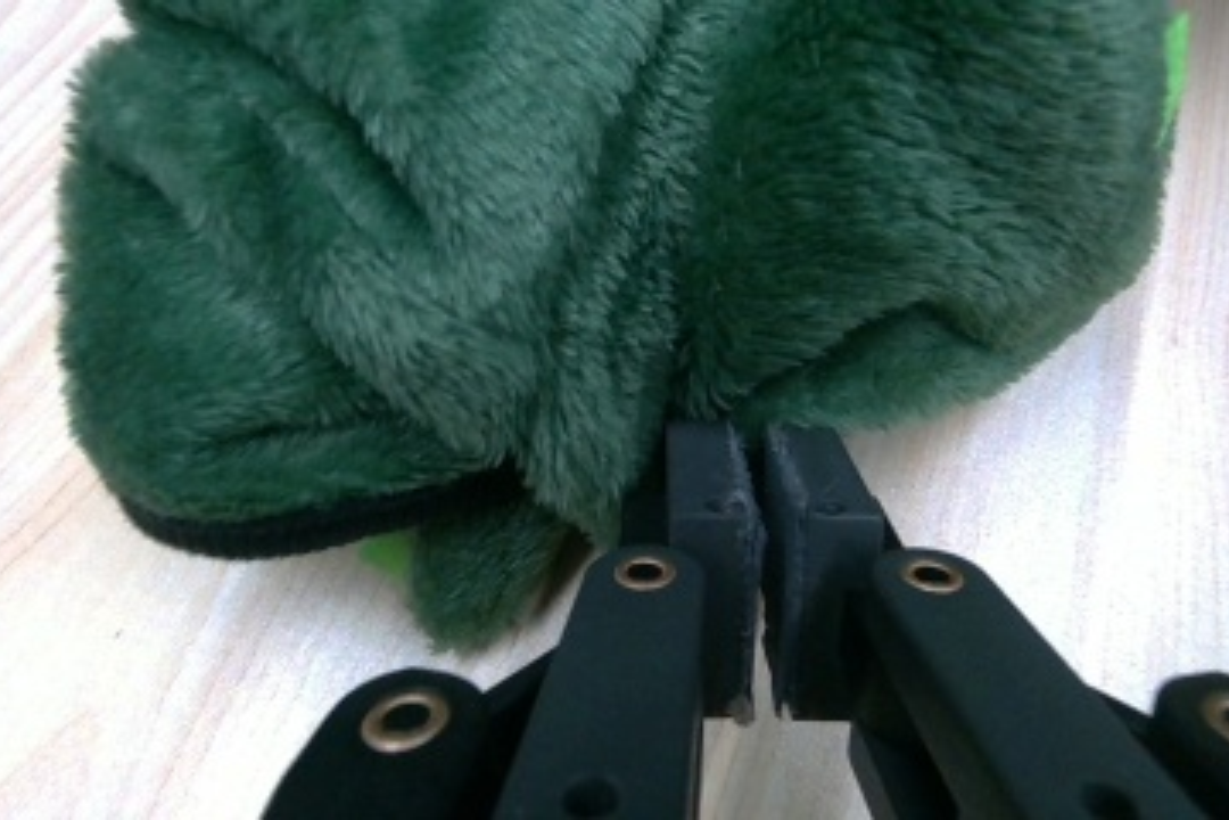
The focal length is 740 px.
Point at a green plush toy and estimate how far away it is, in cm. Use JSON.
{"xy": [472, 230], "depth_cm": 8.5}
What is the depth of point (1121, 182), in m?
0.077
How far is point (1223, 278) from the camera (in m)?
0.135
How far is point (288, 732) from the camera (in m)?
0.106
